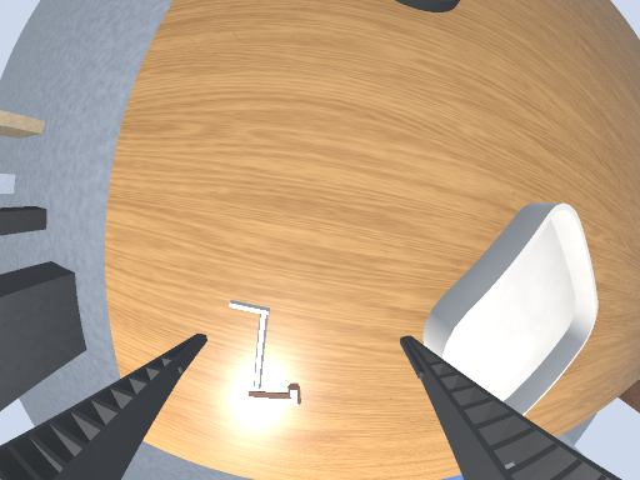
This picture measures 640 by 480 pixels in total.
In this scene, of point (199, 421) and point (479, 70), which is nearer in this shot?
point (479, 70)

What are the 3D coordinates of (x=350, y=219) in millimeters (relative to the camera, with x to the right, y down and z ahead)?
(19, -13, 152)

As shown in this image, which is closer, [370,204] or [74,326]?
[370,204]

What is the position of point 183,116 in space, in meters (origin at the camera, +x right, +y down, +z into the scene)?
(-0.096, -0.086, 0.143)

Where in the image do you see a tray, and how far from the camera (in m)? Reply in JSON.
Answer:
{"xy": [523, 308], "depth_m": 0.159}

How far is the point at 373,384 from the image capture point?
167mm

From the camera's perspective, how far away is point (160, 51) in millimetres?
134

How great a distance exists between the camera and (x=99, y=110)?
2.853 ft

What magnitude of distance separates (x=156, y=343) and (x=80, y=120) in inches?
65.54

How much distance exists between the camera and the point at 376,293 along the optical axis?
158 mm

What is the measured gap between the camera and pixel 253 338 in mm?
161

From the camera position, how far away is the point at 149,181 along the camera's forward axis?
5.81 inches

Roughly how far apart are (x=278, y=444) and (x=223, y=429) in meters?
0.053

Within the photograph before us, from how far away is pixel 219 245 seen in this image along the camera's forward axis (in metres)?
0.154

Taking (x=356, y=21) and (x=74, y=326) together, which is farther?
(x=74, y=326)

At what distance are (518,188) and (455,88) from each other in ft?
0.297

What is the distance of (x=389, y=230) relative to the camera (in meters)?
0.153

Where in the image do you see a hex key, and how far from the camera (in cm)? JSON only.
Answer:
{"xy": [260, 335], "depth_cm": 15.6}

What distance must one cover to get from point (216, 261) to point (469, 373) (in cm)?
21.9
